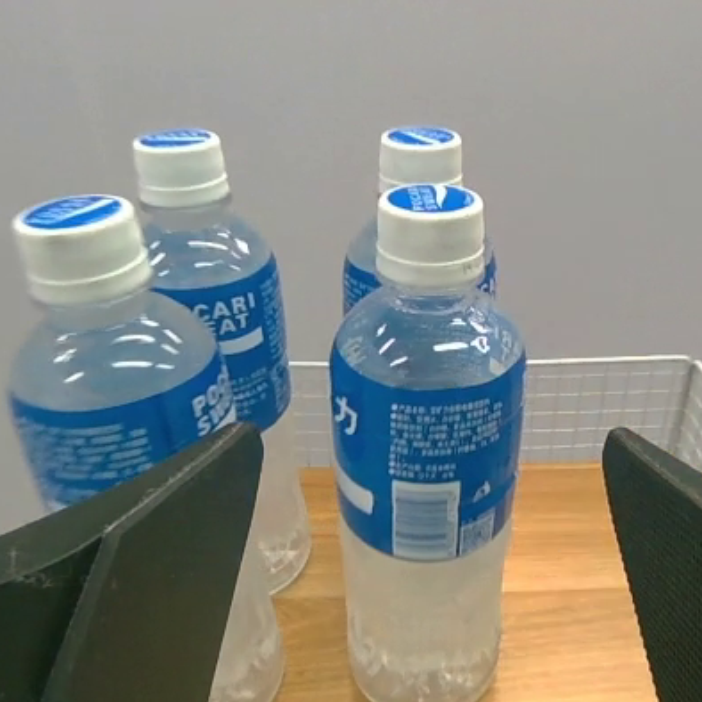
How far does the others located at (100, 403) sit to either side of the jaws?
left: 8.6 cm

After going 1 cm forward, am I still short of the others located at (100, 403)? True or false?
true

